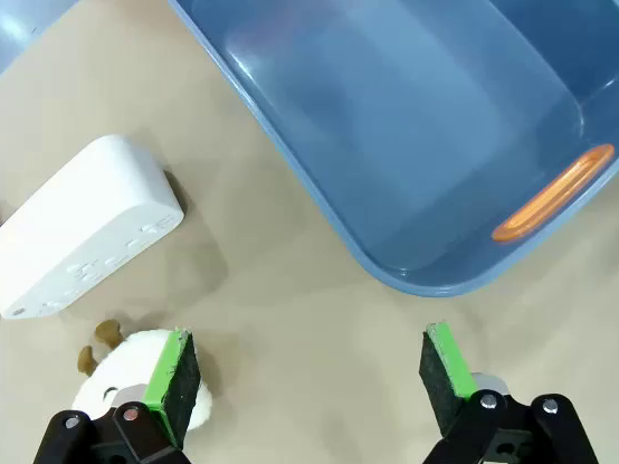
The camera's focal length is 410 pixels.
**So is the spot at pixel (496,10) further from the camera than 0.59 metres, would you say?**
No.

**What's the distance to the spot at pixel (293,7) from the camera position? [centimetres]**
25.7

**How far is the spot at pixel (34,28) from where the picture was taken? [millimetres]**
1377

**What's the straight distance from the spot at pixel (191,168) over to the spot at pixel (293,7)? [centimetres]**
13.5

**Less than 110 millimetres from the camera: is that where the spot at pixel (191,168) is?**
No.

